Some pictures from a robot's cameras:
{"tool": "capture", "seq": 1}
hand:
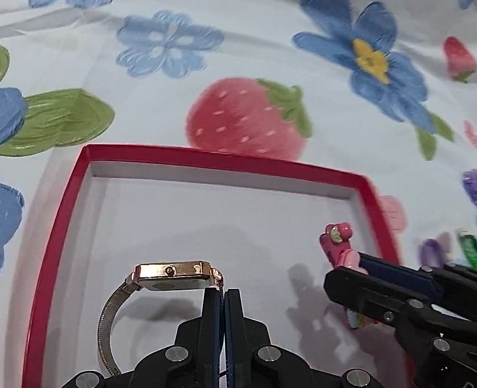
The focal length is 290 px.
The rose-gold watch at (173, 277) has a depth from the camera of 0.109 m.
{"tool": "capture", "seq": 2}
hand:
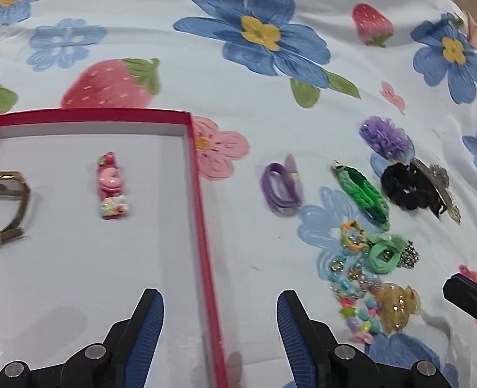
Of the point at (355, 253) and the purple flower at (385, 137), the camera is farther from the purple flower at (385, 137).
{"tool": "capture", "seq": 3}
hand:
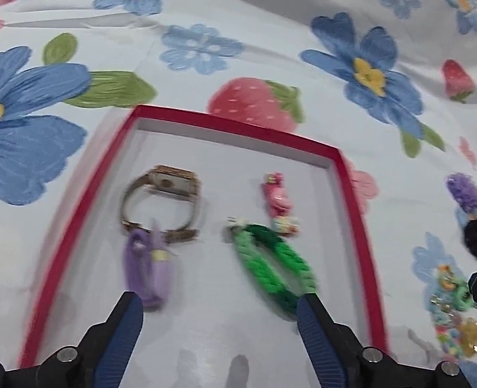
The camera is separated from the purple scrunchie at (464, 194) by 0.367 m.
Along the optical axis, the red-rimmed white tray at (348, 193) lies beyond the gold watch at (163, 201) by 0.040 m.
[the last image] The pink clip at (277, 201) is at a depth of 0.240 m.
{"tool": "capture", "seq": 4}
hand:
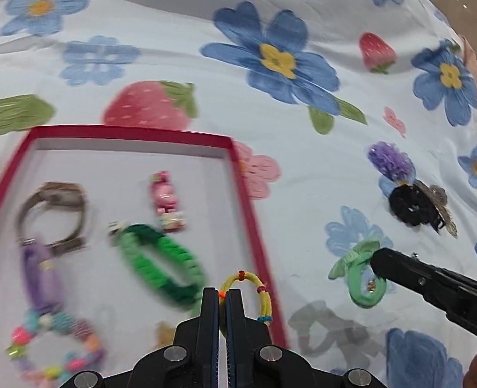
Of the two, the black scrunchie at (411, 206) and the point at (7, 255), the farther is the black scrunchie at (411, 206).
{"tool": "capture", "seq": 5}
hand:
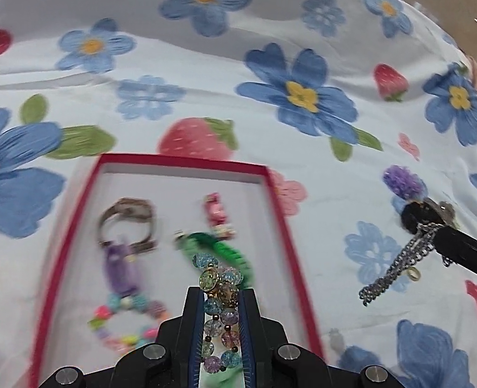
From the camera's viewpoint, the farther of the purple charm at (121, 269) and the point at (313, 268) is the point at (313, 268).
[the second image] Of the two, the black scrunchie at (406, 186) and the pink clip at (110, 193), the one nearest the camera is the pink clip.
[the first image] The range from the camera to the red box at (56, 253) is 0.129 m.
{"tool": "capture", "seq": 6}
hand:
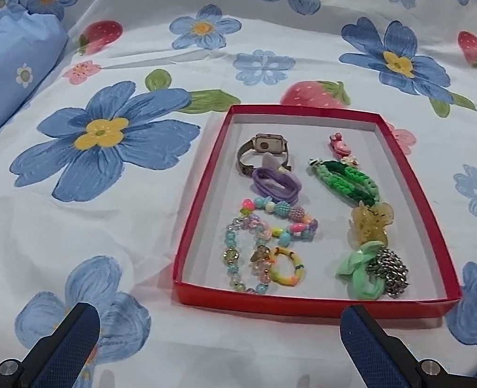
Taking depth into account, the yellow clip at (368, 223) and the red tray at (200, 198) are 0.145 m apart.
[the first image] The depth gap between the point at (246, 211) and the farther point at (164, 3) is 0.085 m.
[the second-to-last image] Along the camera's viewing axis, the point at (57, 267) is 0.197 m out.
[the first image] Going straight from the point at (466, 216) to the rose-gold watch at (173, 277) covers 0.371 m.
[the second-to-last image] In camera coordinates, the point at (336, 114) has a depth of 0.599 m.
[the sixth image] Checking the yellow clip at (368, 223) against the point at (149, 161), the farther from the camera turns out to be the point at (149, 161).
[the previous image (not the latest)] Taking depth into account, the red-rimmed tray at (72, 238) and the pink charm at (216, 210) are 0.154 m apart.
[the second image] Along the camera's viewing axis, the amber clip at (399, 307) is 0.206 m out.
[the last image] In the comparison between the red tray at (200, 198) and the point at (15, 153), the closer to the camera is the red tray at (200, 198).
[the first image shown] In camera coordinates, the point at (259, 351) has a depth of 0.076 m.
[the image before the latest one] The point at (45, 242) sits 0.236 m from the camera.
